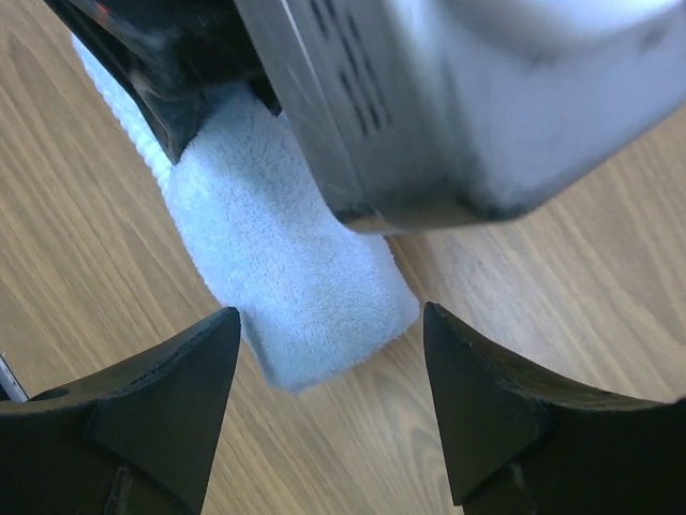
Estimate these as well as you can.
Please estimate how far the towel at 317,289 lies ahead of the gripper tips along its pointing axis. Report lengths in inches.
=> 0.3
